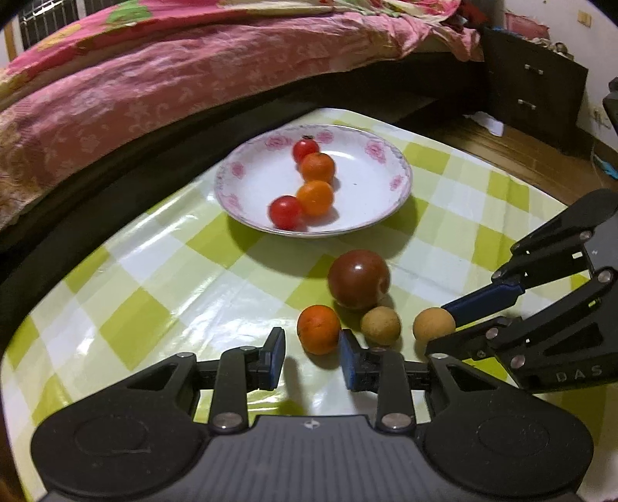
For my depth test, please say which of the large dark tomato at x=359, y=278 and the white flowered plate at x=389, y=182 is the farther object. The white flowered plate is the farther one.
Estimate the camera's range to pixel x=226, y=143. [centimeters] I'd say 32 centimeters.
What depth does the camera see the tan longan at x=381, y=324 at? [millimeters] The tan longan at x=381, y=324 sits about 170 millimeters away.
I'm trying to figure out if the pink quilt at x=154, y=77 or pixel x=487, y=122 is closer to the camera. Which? It looks like the pink quilt at x=154, y=77 is nearer.
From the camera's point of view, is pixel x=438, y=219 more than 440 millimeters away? No.
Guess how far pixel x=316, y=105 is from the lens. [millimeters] Estimated at 397 millimeters.
